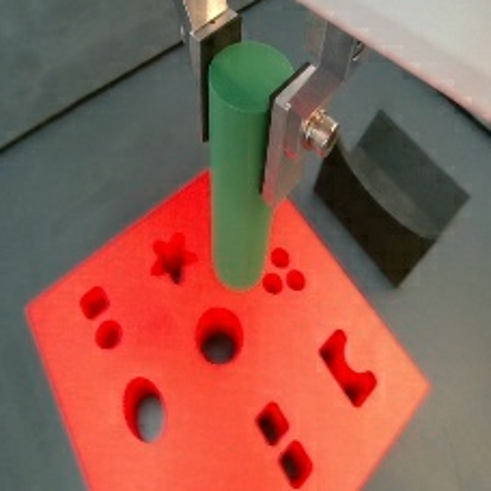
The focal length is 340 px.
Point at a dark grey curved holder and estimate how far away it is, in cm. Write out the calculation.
Location: (373, 192)
Opposite edges: (350, 231), (426, 155)
Apparent size = sqrt((426 - 350)^2 + (231 - 155)^2) = 107 px
True size: about 11.0 cm
Distance from the camera = focal length * true size / apparent size = 340 * 11.0 / 107 = 35.0 cm
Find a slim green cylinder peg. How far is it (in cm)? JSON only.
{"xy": [244, 76], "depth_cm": 12.6}
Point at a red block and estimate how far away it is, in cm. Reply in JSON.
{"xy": [313, 390], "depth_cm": 25.1}
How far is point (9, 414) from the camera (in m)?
0.283
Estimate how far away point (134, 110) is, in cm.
42.7
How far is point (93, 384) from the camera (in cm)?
24.9
